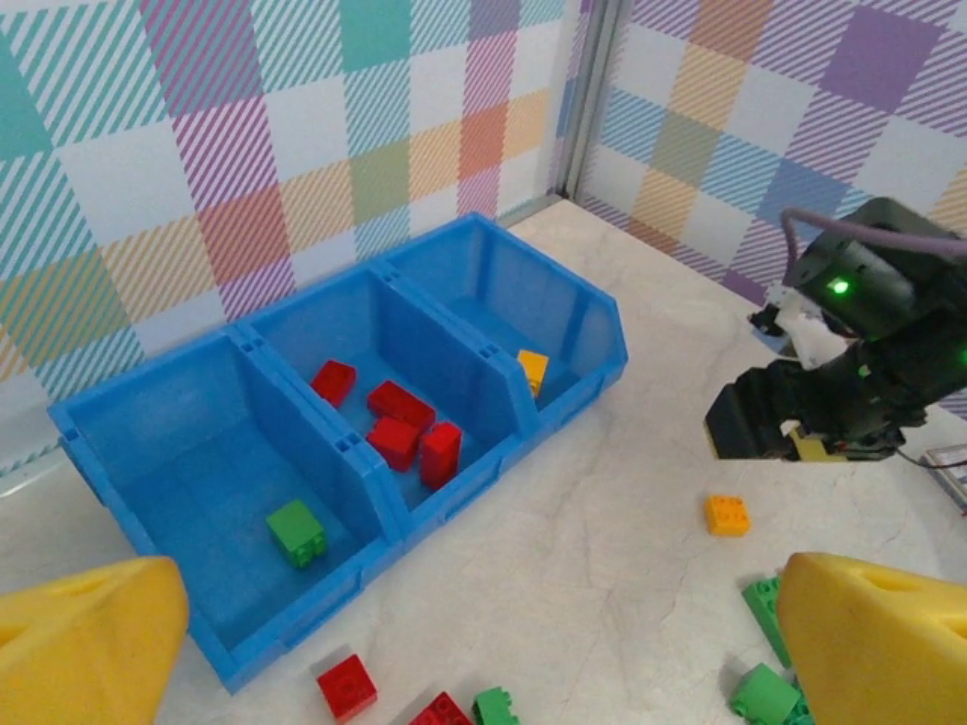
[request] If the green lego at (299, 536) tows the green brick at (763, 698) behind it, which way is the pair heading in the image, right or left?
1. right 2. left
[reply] 2
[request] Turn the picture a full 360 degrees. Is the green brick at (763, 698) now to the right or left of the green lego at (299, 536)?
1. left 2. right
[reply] 2
